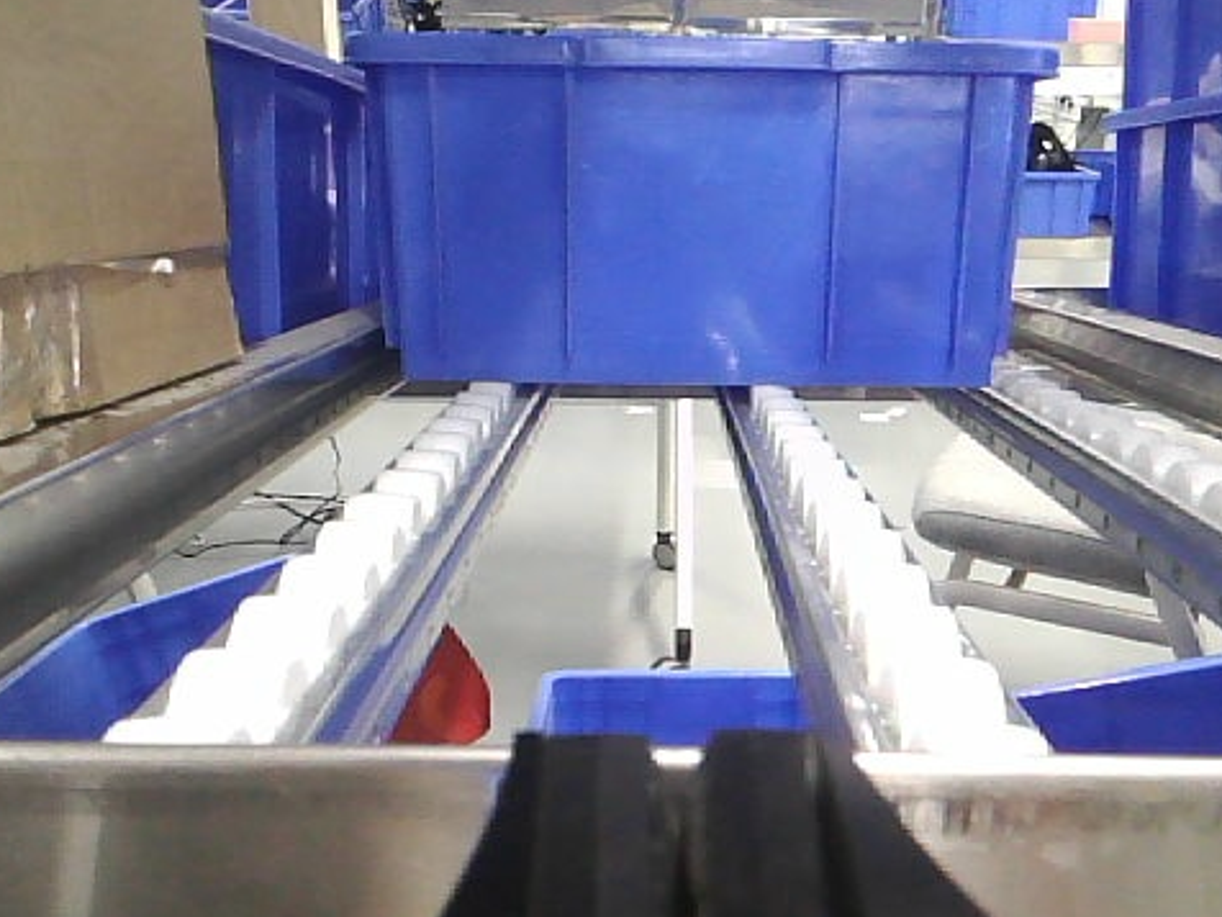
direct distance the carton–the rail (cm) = 19.4
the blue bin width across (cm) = 18.2
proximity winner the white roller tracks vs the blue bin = white roller tracks
